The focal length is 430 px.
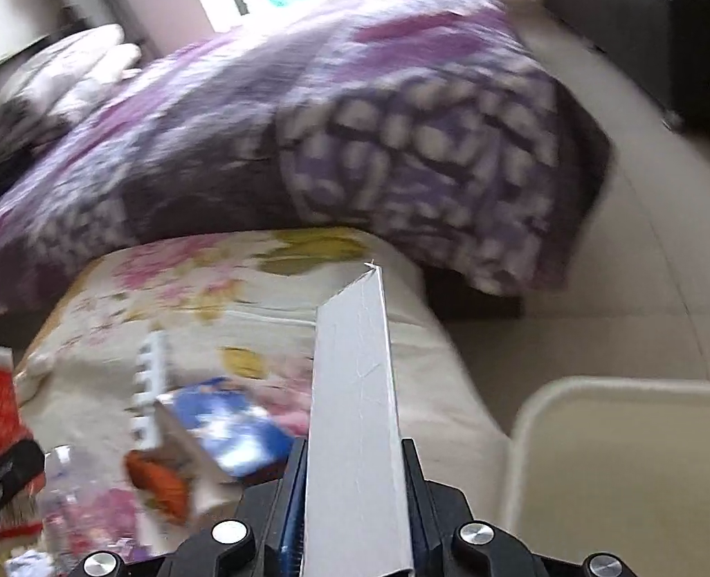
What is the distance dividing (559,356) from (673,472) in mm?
351

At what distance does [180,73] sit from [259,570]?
127.9 cm

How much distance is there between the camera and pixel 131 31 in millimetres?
2093

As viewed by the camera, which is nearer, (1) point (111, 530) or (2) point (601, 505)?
(2) point (601, 505)

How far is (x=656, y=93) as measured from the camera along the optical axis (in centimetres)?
82.2

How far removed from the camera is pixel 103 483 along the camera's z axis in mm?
286

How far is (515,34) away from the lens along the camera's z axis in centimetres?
50.1

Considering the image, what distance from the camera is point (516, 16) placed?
1828mm

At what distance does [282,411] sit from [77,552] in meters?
0.184

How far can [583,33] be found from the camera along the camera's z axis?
1.275 meters

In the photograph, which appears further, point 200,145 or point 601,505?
point 200,145

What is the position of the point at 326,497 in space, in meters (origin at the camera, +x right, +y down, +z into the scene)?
(-0.006, 0.043, 0.081)

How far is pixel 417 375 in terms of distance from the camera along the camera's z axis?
0.968 ft

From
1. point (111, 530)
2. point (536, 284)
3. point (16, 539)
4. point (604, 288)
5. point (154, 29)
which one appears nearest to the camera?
point (16, 539)

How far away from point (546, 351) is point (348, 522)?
0.539 m

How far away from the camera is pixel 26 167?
125.0cm

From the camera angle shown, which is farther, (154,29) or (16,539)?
(154,29)

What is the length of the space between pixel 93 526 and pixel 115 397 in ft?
0.457

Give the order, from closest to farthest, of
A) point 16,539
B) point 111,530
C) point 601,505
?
1. point 16,539
2. point 601,505
3. point 111,530

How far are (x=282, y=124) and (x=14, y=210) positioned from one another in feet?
2.568

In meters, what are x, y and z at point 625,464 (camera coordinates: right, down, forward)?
(0.166, 0.101, 0.205)

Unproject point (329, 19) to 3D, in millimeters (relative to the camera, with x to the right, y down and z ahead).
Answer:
(-59, -631, 847)

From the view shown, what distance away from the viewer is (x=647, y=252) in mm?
604
